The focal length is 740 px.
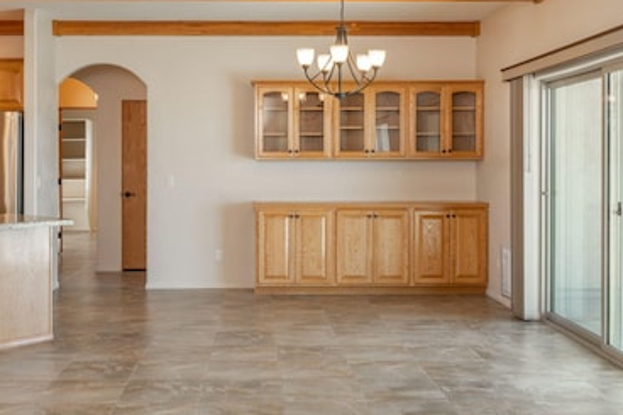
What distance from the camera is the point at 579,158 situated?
5.67 meters

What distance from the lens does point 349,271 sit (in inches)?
287

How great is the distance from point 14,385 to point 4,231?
1.25m

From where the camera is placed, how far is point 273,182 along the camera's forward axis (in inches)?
303

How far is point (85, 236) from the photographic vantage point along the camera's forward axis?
1273 cm

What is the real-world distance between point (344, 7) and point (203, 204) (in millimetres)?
2470

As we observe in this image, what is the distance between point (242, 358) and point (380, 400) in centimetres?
118

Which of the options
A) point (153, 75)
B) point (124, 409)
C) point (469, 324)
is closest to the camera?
point (124, 409)

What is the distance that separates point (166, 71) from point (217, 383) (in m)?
4.03

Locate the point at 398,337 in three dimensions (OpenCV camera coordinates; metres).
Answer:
(0.64, 0.96, 5.64)

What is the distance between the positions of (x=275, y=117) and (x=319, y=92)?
51 centimetres

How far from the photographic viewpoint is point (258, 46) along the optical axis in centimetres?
758

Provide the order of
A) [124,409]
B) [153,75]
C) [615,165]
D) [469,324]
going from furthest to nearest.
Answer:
[153,75] > [469,324] > [615,165] > [124,409]

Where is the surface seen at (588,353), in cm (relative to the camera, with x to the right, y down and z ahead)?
(190, 99, 530)

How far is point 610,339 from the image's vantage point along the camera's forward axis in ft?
16.9

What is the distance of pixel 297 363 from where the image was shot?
490 centimetres

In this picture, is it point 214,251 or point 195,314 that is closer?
point 195,314

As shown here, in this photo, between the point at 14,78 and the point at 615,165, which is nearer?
the point at 615,165

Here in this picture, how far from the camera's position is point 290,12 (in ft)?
22.3

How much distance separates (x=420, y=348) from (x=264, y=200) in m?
2.82

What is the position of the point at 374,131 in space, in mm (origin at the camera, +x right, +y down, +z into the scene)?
(630, -764, 7388)

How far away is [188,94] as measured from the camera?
24.8ft

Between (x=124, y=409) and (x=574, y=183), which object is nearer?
(x=124, y=409)
